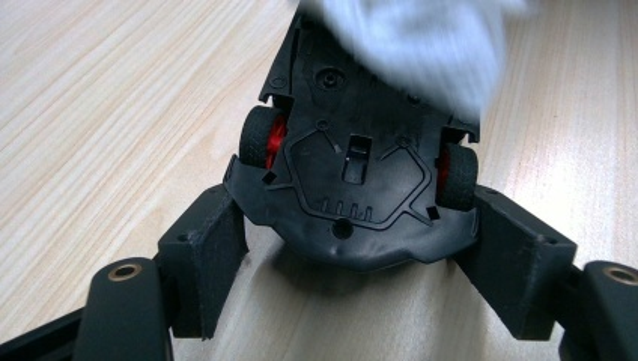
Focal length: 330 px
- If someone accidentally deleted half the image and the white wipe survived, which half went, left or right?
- Left.
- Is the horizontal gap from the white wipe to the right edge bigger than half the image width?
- No.
